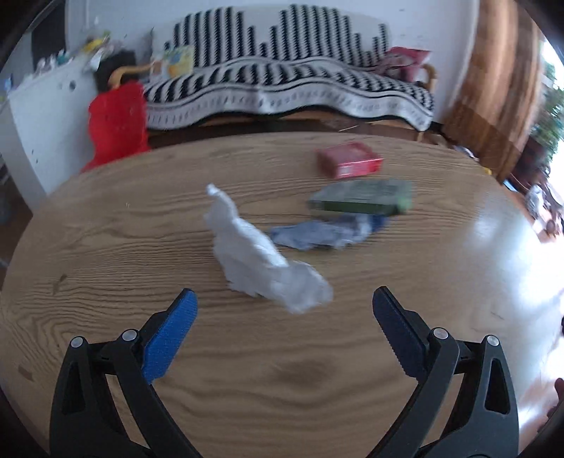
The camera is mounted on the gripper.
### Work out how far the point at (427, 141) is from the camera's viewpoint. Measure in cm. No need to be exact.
about 143 cm

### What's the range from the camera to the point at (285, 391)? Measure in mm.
about 131 mm

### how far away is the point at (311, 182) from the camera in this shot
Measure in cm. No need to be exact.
about 29 cm

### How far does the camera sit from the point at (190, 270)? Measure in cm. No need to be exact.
about 20 cm

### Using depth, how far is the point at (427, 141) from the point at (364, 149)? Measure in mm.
about 1678 mm

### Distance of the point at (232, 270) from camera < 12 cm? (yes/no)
no

